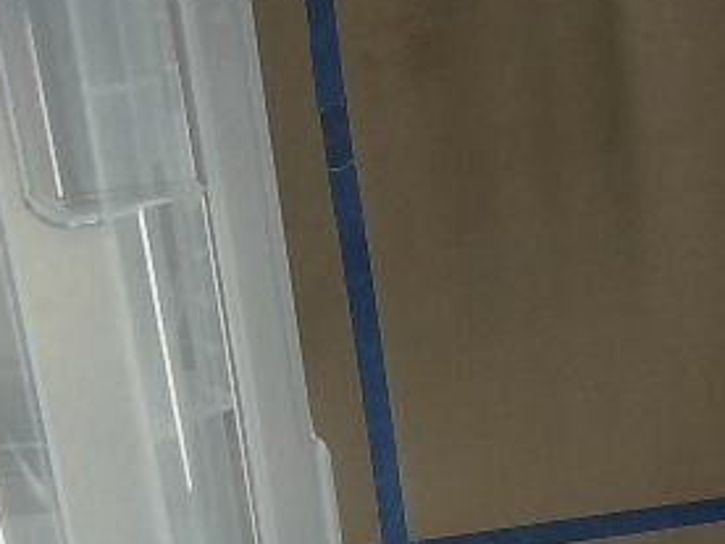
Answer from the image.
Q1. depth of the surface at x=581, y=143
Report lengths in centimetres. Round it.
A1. ~44 centimetres

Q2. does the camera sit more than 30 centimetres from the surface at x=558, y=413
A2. Yep

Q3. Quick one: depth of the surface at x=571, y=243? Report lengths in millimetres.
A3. ~448 millimetres

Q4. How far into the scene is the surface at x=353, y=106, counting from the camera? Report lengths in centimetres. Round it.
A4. ~43 centimetres

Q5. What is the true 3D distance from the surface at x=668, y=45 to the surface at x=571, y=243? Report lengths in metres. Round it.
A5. ~0.08 metres

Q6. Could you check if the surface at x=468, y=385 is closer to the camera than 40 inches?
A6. Yep

